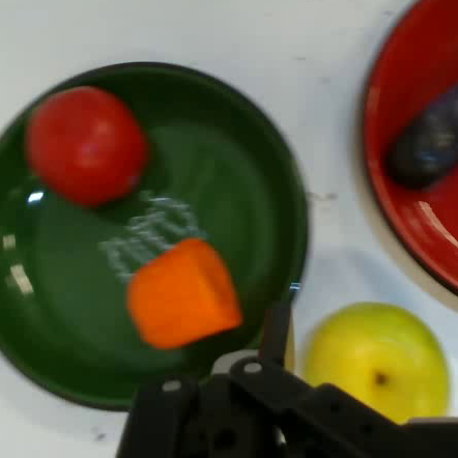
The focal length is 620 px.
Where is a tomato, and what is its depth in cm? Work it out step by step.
Pixel: (85, 146)
Edges: (65, 90), (105, 202)
Span in pixels = sqrt((105 - 65)**2 + (202 - 90)**2) = 119 px
Physical span ~ 7.2 cm
Depth = focal length * physical span / span in pixels = 620 * 7.2 / 119 = 37.5 cm
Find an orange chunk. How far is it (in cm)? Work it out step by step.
Pixel: (183, 293)
Edges: (130, 312), (231, 276)
Span in pixels = sqrt((231 - 130)**2 + (312 - 276)**2) = 107 px
Physical span ~ 6.5 cm
Depth = focal length * physical span / span in pixels = 620 * 6.5 / 107 = 37.7 cm
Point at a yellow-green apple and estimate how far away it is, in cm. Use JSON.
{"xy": [381, 361], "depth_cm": 33.8}
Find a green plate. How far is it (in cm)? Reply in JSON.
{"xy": [46, 334], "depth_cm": 40.1}
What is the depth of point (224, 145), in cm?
42.3
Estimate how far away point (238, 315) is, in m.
0.385
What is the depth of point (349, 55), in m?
0.445
